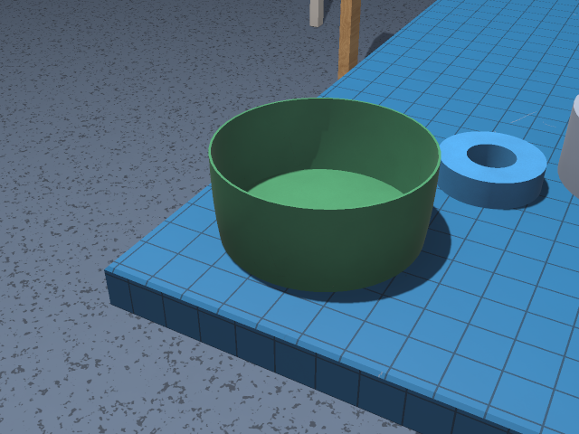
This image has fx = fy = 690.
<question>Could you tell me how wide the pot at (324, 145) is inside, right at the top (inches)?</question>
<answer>5.0 inches</answer>
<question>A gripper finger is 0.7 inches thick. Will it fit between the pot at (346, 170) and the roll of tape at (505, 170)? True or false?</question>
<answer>True</answer>
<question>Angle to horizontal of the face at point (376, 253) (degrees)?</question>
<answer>86°</answer>
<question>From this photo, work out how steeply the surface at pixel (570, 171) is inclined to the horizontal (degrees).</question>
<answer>90°</answer>
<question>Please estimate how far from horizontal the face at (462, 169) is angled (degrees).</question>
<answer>1°</answer>
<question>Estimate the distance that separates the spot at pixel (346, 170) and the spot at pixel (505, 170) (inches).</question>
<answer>4.0 inches</answer>
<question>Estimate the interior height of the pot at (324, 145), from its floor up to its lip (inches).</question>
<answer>2.0 inches</answer>
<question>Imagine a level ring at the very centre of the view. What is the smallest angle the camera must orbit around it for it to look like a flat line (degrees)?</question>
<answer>34°</answer>
